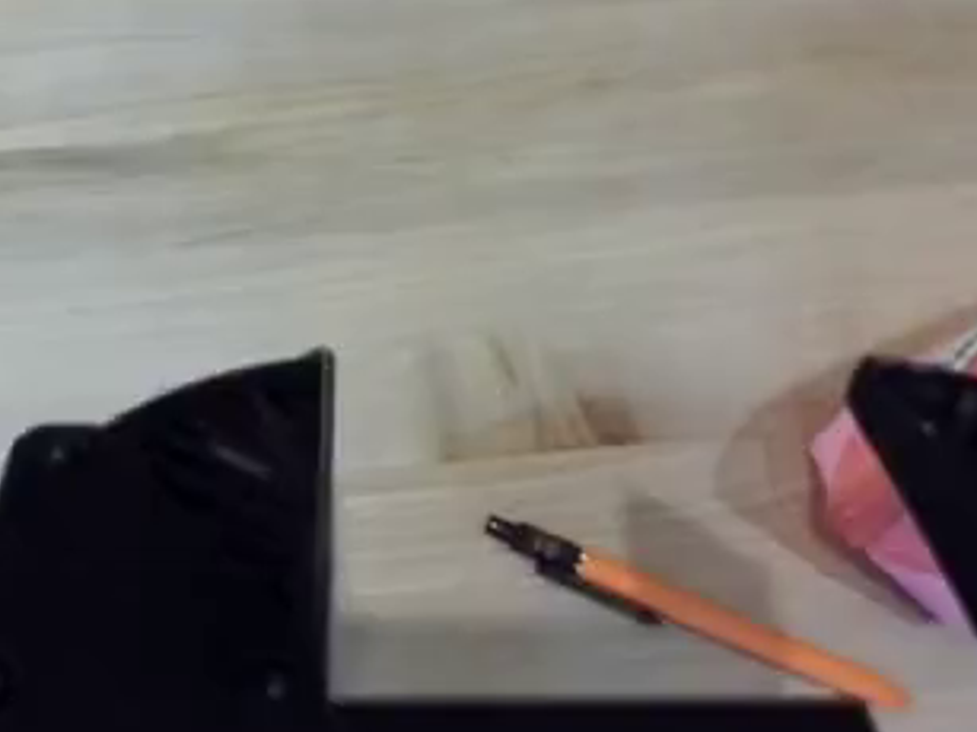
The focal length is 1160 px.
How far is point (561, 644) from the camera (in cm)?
38.8
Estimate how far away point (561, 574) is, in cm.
39.0
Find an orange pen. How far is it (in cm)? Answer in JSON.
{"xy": [587, 571], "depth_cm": 38.8}
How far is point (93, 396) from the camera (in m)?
0.42
